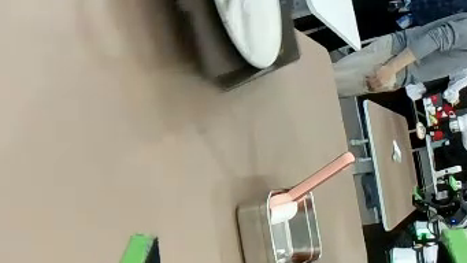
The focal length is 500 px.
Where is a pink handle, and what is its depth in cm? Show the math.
Pixel: (347, 159)
Edges: (291, 196), (352, 155)
Size in pixels = √((352 − 291)² + (196 − 155)²) = 73 px
Physical size ≈ 10.8 cm
Distance from the camera = focal length × physical size ÷ size in pixels = 500 × 10.8 ÷ 73 = 74.0 cm
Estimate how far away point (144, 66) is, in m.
0.554
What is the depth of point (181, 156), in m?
0.583
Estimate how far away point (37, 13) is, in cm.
41.0
